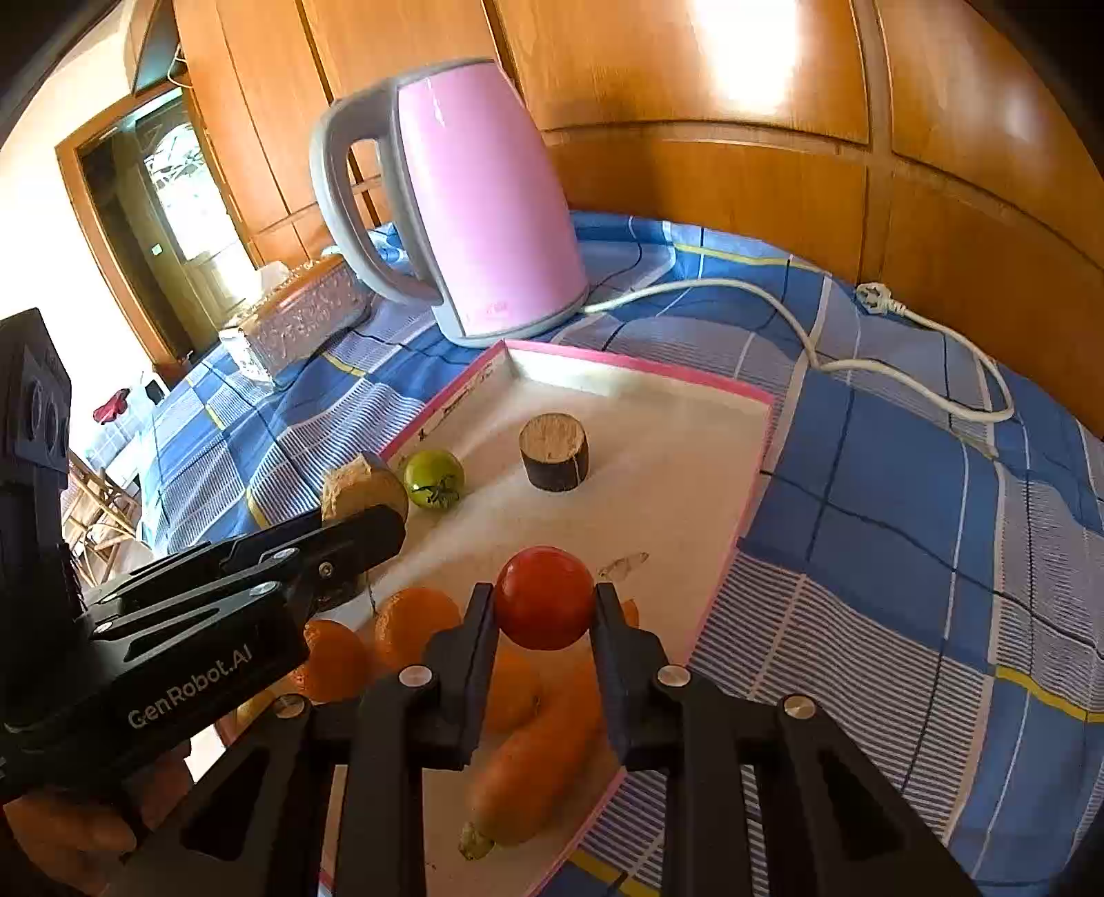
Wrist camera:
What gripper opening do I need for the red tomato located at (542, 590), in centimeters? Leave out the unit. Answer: 2.6
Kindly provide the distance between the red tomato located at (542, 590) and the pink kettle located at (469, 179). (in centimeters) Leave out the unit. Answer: 27.5
